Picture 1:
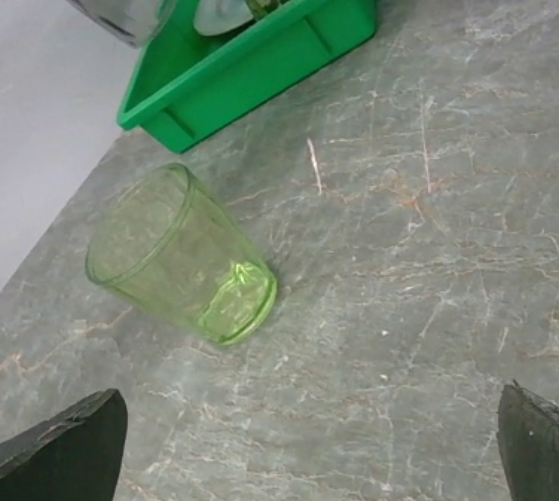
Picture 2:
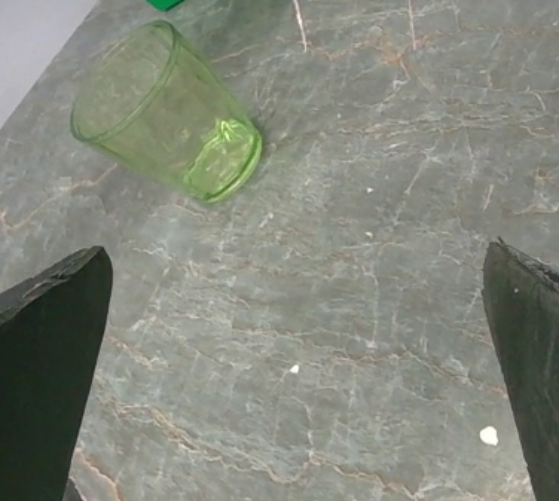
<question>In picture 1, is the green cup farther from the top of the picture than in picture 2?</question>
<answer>Yes.</answer>
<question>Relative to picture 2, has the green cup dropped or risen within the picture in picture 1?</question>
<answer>Dropped.</answer>
